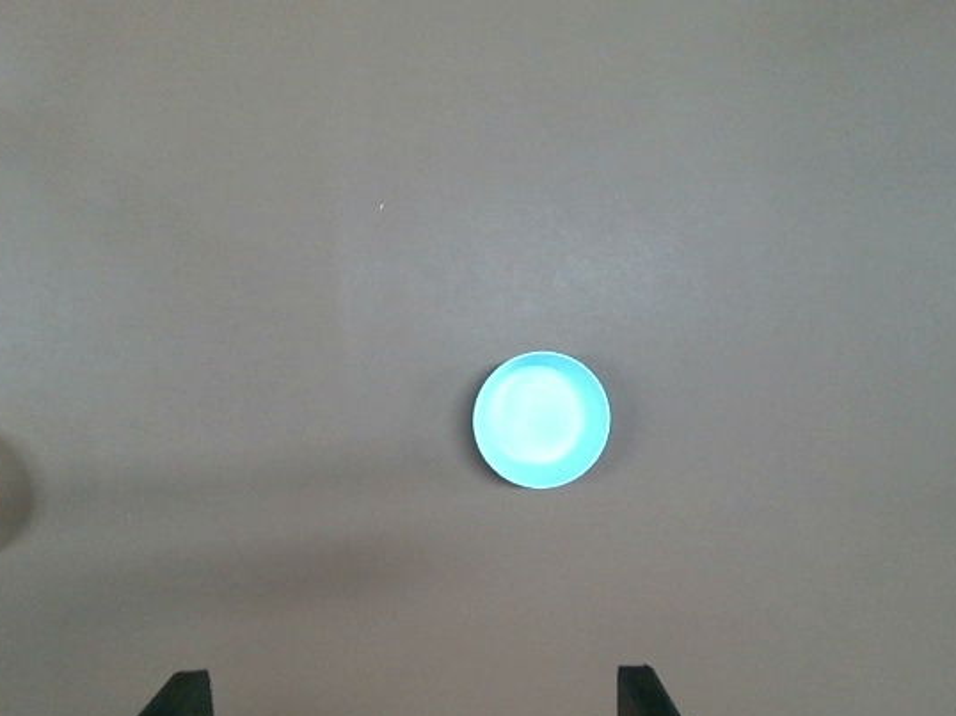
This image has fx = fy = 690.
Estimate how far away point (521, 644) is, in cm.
66.5
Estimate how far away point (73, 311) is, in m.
0.621
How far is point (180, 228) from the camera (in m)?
0.613
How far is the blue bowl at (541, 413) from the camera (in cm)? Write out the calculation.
True size ≈ 12.2 cm
Opposite edges: (541, 352), (541, 487)
Apparent size = 487 − 352 = 135 px
Distance from the camera = focal length × true size / apparent size = 690 × 12.2 / 135 = 62.4 cm
